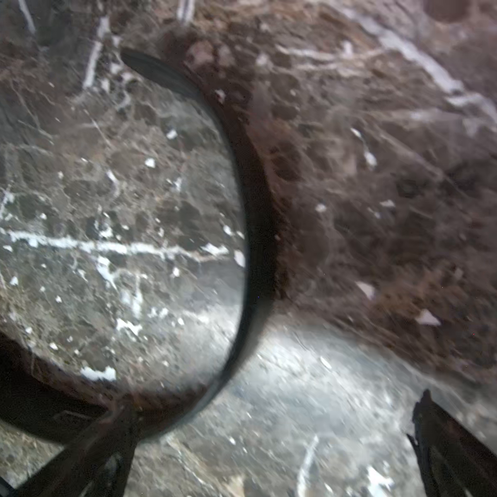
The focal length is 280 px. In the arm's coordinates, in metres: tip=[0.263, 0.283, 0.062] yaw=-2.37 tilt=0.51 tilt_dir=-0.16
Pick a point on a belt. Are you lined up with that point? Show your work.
Belt: at (253, 214)
Going straight down, the gripper lands at: (304, 356)
Error right in the image: about -0.021 m
Error up in the image: about 0.065 m
Image right, in the arm's axes = (cos(yaw), sin(yaw)) = (cos(-2.37), sin(-2.37)) = (-0.717, -0.697)
Image up, in the arm's axes = (-sin(yaw), cos(yaw)) = (0.697, -0.717)
Move = error right * image right + error up * image up = -0.021 * (-0.717, -0.697) + 0.065 * (0.697, -0.717) = (0.060, -0.032) m
Target = tip + move = (0.263, 0.283) + (0.060, -0.032) = (0.323, 0.251) m
Length of the move = sqrt(0.060^2 + (-0.032)^2) = 0.068 m
Lined up (within 0.02 m)? 0.068 >= 0.02, so no
